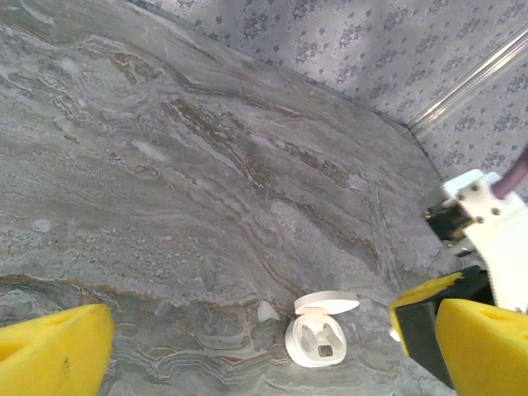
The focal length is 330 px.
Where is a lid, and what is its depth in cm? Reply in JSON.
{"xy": [322, 303], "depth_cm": 25.8}
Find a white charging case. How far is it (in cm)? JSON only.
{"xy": [316, 342], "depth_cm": 26.5}
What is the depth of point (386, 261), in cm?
42.5
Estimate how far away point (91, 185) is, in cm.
24.9
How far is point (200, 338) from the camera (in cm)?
23.1
